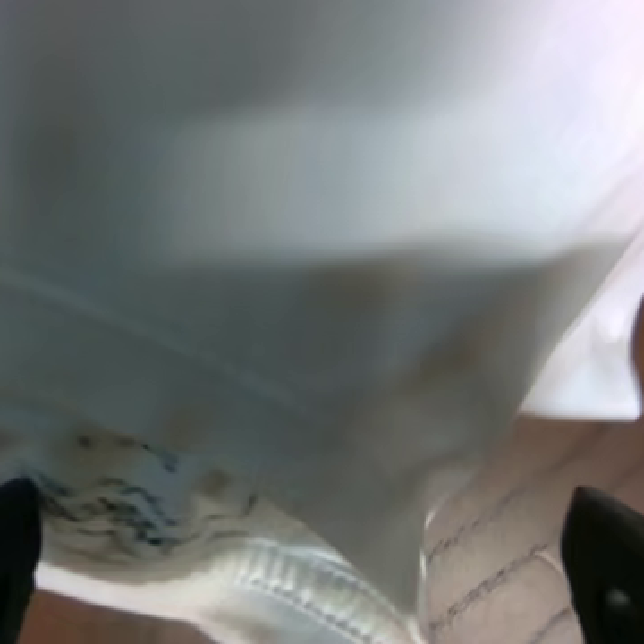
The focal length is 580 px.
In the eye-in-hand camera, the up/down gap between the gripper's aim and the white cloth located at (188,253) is 3.1 cm up.
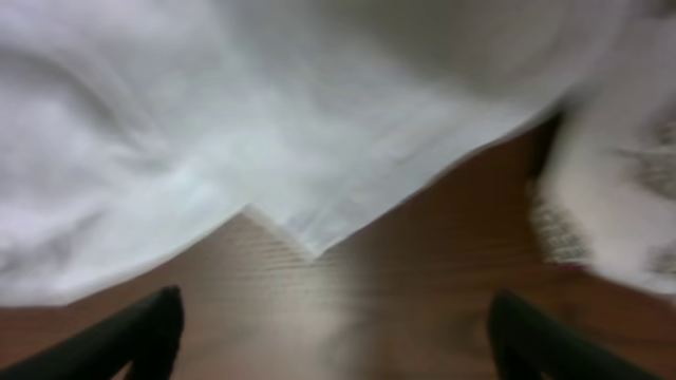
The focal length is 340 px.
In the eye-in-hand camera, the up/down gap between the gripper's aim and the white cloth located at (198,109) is 3.0 cm up.
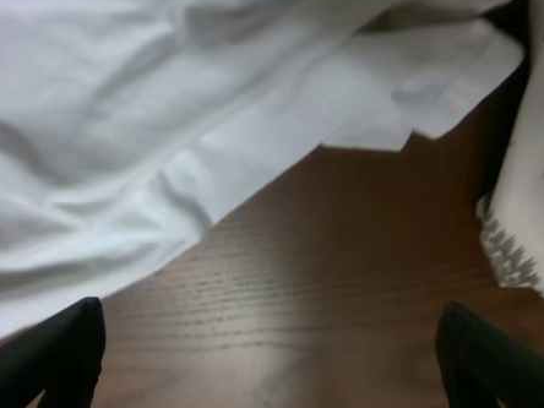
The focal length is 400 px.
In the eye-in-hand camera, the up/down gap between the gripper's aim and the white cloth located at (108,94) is 2.7 cm up.
